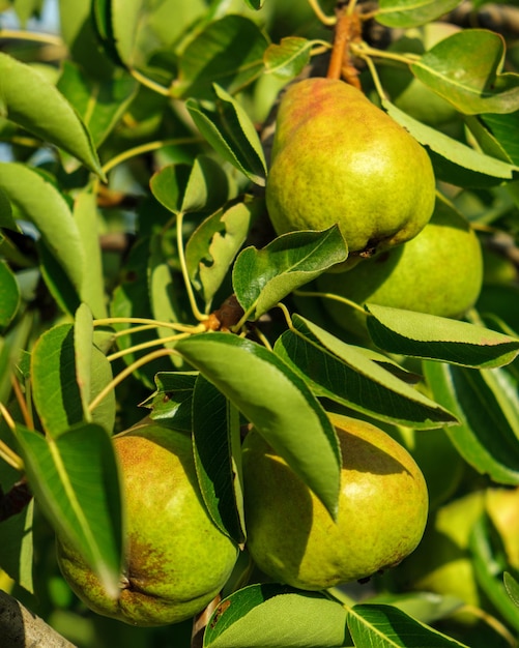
<question>how wide the green pear seen at (159, 536) is?</question>
<answer>6.8 cm</answer>
<question>How far do you reckon the green leaf seen at (272, 405) is from the green pear seen at (159, 536)?</question>
<answer>8.3 cm</answer>
<question>Please work out how wide the pear stem seen at (343, 47) is.</question>
<answer>0.7 cm</answer>
<question>So how long's the green leaf seen at (272, 405)?</question>
<answer>7.3 cm</answer>
<question>What is the longest dimension of the pear stem seen at (343, 47)?</question>
<answer>3.5 cm</answer>
<question>The pear stem seen at (343, 47) and the green leaf seen at (272, 405): which is further from the camera?</question>
<answer>the pear stem</answer>
